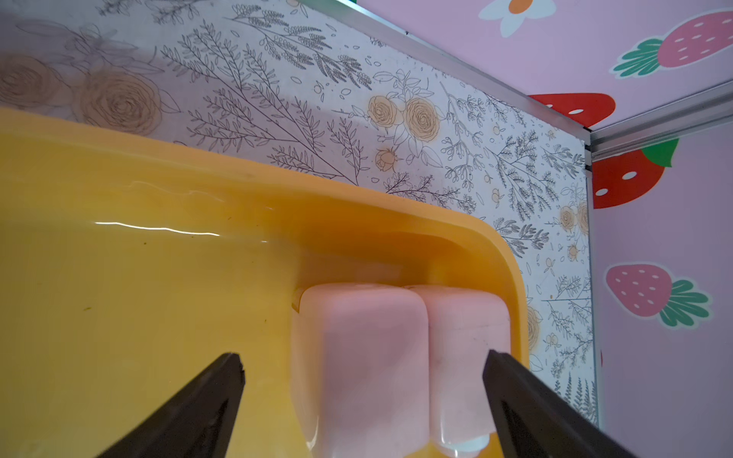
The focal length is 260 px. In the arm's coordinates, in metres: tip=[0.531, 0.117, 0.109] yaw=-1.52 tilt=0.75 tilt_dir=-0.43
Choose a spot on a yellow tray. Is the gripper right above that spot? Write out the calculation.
Yellow tray: at (126, 304)
Spot straight below the gripper: (353, 363)
Error right in the image ≈ -0.101 m
Error up in the image ≈ 0.017 m
Image right, in the arm's axes = (cos(yaw), sin(yaw)) = (cos(-1.52), sin(-1.52)) = (0.051, -0.999)
Image up, in the arm's axes = (-sin(yaw), cos(yaw)) = (0.999, 0.051)
Move = error right × image right + error up × image up = -0.101 × (0.051, -0.999) + 0.017 × (0.999, 0.051) = (0.012, 0.102) m
Target = tip + move = (0.531, 0.117) + (0.012, 0.102) = (0.543, 0.219) m
Distance to move = √(0.012² + 0.102²) = 0.103 m
Lined up (within 0.02 m)? 0.103 ≥ 0.02, so no
